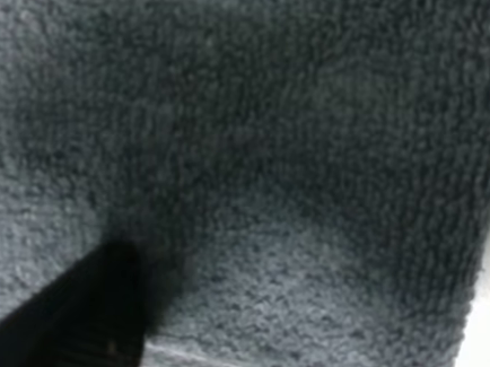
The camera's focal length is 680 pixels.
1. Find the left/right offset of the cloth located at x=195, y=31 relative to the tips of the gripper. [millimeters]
left 28mm
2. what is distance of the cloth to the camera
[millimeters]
109mm
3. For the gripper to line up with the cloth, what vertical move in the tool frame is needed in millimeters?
up 46mm
